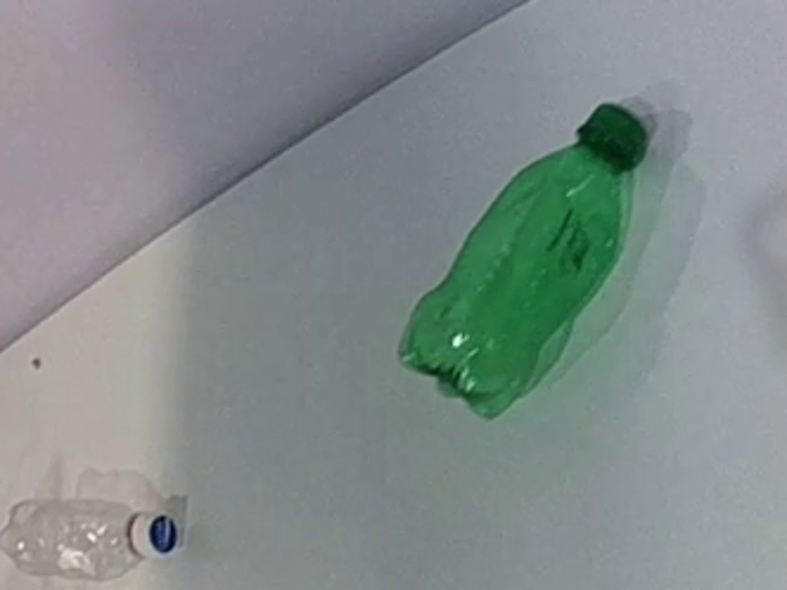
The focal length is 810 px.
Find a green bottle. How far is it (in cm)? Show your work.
Location: (489, 330)
Edge pixels: (486, 216), (593, 294)
Apparent size = √((593 − 486)² + (294 − 216)²) = 132 px
Physical size ≈ 6.0 cm
Depth = focal length × physical size ÷ apparent size = 810 × 6.0 ÷ 132 = 36.8 cm
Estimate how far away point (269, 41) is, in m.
0.511
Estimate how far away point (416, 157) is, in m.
0.491
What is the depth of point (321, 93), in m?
0.555
